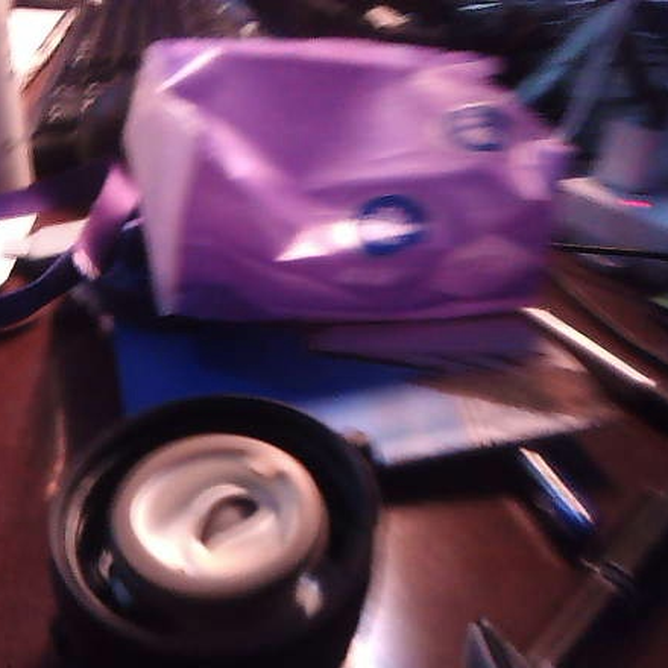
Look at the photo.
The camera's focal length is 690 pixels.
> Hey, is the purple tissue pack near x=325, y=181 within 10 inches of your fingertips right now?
yes
